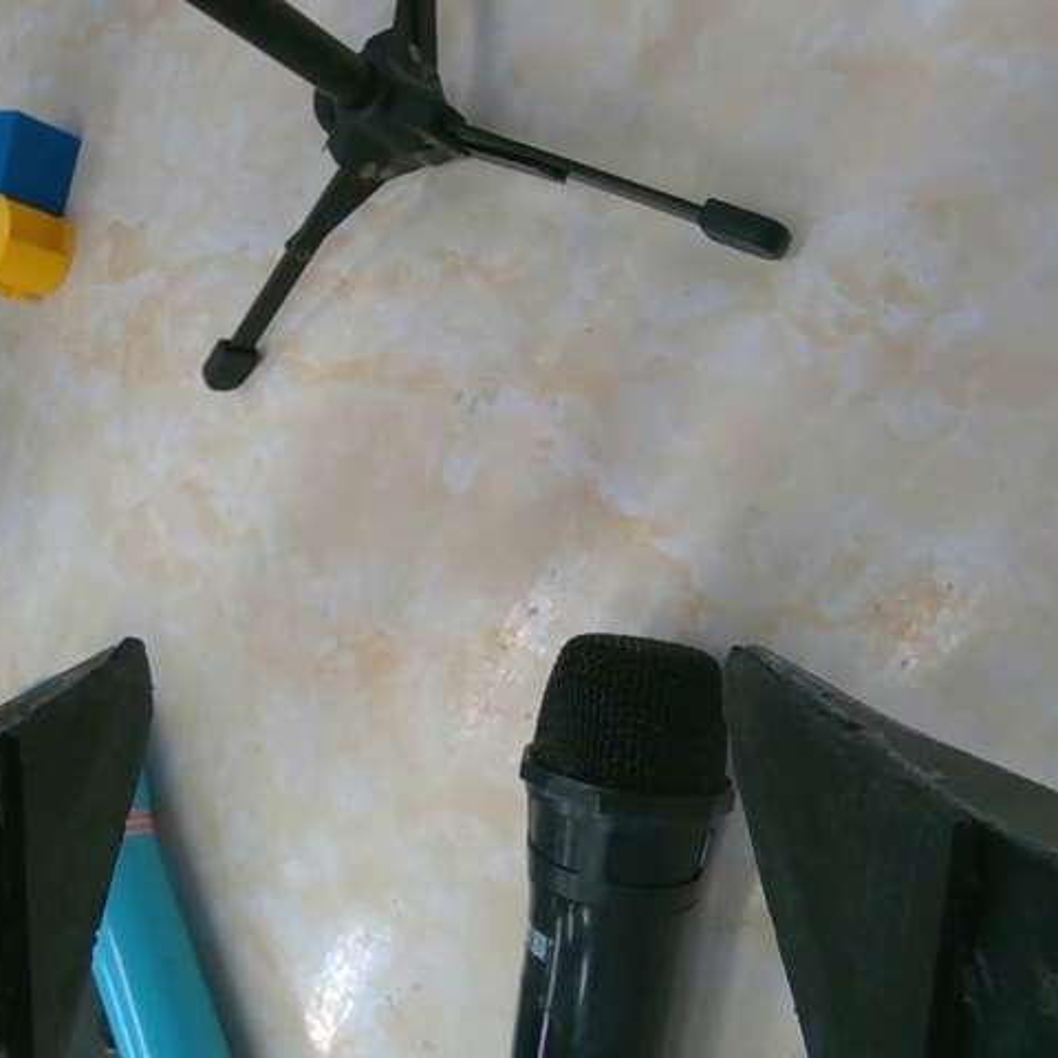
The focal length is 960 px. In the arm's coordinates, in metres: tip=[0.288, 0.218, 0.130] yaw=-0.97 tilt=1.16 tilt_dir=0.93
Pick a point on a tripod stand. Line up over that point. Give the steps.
Tripod stand: at (393, 122)
Spot straight below the gripper: (648, 679)
Gap right in the image: about -0.073 m
Gap up in the image: about 0.160 m
Image right, in the arm's axes = (cos(yaw), sin(yaw)) = (cos(-0.97), sin(-0.97)) = (0.565, -0.825)
Image up, in the arm's axes = (-sin(yaw), cos(yaw)) = (0.825, 0.565)
Move = gap right * image right + gap up * image up = -0.073 * (0.565, -0.825) + 0.160 * (0.825, 0.565) = (0.091, 0.151) m
Target = tip + move = (0.288, 0.218) + (0.091, 0.151) = (0.379, 0.369) m
Length of the move = sqrt(0.091^2 + 0.151^2) = 0.176 m
Lined up before moving (within 0.02 m)? 0.176 >= 0.02, so no
